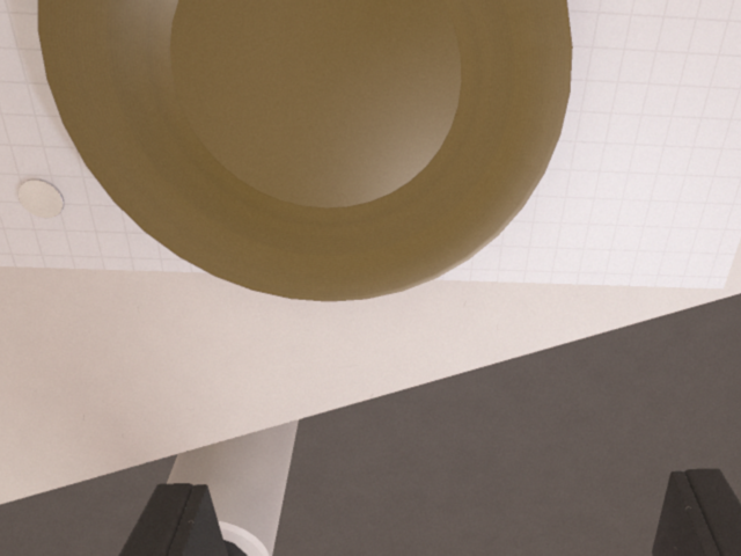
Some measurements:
Looking at this frame, how far are the fingertips from the plate @ <314, 129> in centimetres? 24.3
From the fingertips, how far forward (along the gripper axis) is the coin @ <41, 198> in centimetres? 23.5
Along the approach axis only, how far from the fingertips to the spot at <306, 368> in centimetres? 24.0
Distance, please: fingertips to the spot at <82, 219>. Use centimetres. 30.6
Sideways distance, fingertips to the coin @ <41, 198> in centimetres? Use signs: + is right. -20.1
